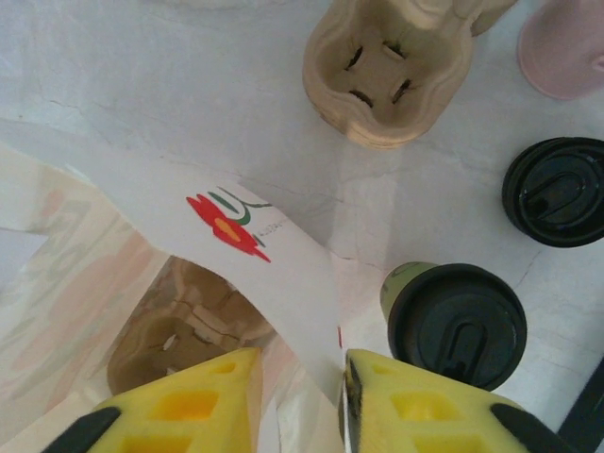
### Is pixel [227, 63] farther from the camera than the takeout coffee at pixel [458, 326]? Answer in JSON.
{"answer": true}

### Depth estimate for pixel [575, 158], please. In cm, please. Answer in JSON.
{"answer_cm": 30.4}

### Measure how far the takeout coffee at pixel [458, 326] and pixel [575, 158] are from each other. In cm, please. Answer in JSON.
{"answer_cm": 19.3}

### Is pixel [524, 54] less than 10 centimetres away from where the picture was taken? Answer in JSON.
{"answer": false}

